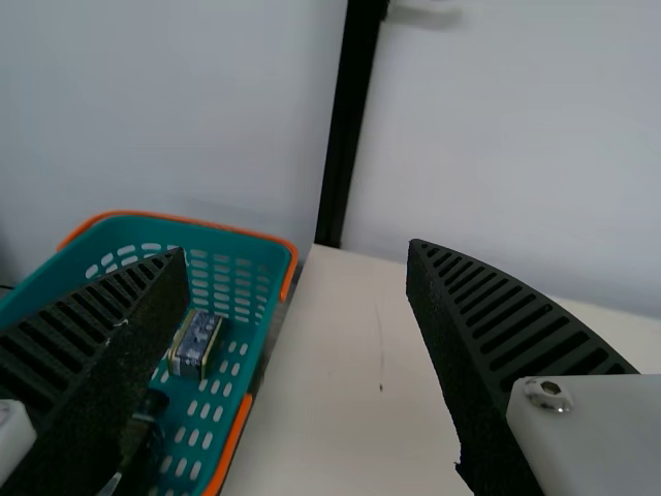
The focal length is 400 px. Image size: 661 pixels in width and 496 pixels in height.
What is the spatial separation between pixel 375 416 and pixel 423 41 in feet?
1.503

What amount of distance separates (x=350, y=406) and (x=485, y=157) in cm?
40.2

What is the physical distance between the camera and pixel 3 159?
755 mm

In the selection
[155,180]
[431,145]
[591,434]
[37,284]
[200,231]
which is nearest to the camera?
[591,434]

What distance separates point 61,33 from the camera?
585 mm

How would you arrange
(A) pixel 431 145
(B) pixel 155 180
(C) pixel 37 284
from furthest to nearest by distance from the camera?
1. (B) pixel 155 180
2. (A) pixel 431 145
3. (C) pixel 37 284

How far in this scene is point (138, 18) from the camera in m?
0.554

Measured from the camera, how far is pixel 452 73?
1.748ft

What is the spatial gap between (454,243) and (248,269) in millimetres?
364

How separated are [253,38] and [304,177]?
0.708ft

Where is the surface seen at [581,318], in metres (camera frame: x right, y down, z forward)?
(0.364, 0.112, 0.578)

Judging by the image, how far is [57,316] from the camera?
8.9 cm

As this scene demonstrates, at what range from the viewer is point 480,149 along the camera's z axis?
0.589 meters

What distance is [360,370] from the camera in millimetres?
469

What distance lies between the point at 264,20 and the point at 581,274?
0.642m

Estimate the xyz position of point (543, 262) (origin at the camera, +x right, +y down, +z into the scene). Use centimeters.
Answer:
(36.5, 3.7, 68.6)

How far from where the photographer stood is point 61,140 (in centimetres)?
70.0

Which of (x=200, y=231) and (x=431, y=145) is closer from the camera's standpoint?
(x=200, y=231)

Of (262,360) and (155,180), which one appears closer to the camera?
(262,360)

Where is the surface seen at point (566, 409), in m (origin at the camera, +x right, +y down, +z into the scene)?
(0.038, 0.027, 0.064)

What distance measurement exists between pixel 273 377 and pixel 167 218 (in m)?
0.241

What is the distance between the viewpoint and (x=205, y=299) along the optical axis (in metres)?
0.574

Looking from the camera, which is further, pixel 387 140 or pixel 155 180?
pixel 155 180
